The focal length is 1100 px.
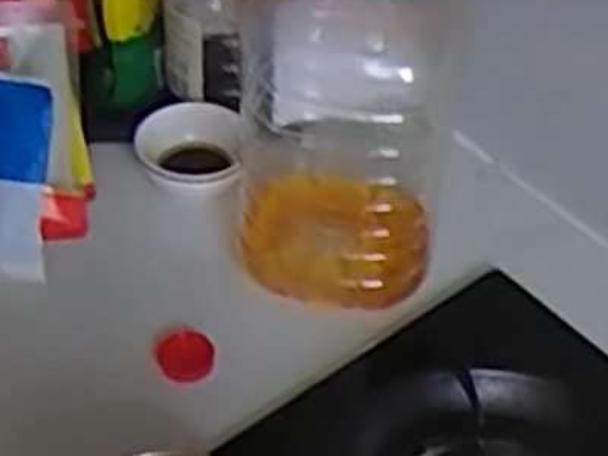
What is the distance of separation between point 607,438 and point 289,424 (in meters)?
0.220

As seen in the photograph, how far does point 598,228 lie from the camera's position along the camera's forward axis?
1051mm

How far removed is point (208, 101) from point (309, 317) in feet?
0.884

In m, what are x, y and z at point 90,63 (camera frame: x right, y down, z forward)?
(-0.198, -0.153, 1.028)

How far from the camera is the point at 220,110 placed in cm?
96.9

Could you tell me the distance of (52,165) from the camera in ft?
2.834

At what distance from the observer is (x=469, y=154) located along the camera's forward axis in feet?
3.278

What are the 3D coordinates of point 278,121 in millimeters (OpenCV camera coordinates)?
(-20, -83, 856)

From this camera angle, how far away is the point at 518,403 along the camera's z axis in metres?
0.752

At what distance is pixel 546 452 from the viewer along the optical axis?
739 mm

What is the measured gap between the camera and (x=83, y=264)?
1.100 m

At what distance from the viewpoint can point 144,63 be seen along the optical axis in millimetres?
1014

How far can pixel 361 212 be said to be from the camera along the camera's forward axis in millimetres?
823

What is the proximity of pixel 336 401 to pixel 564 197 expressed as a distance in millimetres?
386

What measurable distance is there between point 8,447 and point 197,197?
493mm

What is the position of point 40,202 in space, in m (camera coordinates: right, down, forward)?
(-0.216, -0.021, 0.901)
